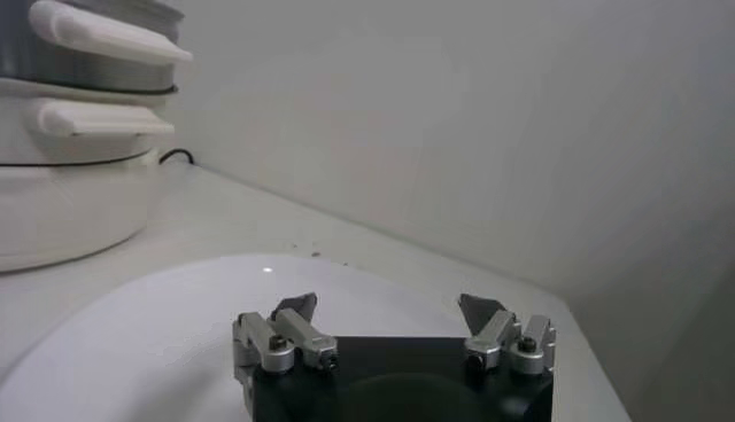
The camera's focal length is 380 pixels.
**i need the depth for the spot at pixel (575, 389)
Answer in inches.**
It's about 13.9 inches away.

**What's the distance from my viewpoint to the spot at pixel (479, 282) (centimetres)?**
Its depth is about 52.3 centimetres.

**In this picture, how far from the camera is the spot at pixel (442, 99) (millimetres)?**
538 millimetres, roughly.

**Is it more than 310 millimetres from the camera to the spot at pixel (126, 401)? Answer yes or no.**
No.

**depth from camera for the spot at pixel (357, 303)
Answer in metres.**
Somewhere near 0.364 metres.

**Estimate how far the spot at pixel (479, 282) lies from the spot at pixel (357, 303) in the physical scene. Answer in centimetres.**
About 22.7 centimetres apart.

